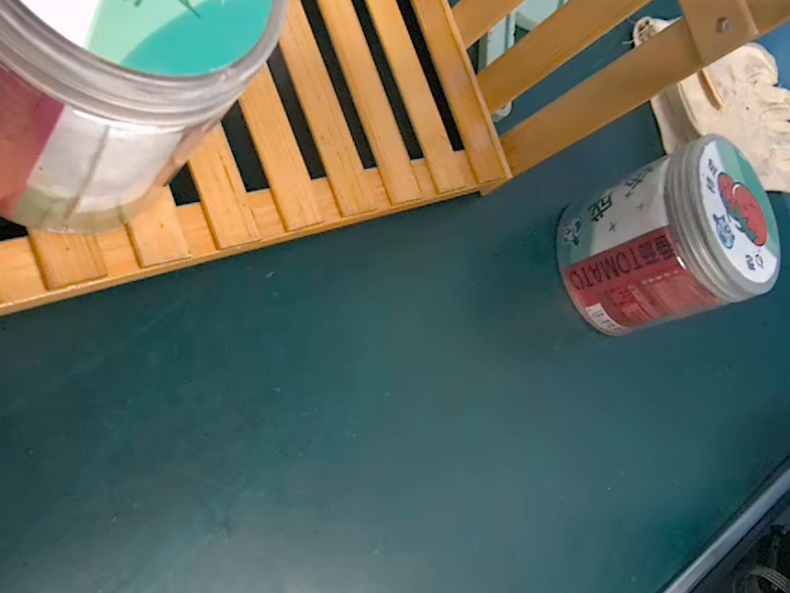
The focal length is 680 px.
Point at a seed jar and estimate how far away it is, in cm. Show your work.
Position in the image: (672, 248)
Endpoints: (641, 168), (690, 314)
Apparent size = sqrt((690 - 641)^2 + (314 - 168)^2) = 154 px
Physical size ≈ 7.7 cm
Depth = focal length * physical size / apparent size = 680 * 7.7 / 154 = 34.0 cm
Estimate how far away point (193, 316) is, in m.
0.256
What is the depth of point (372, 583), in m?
0.274
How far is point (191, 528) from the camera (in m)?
0.238
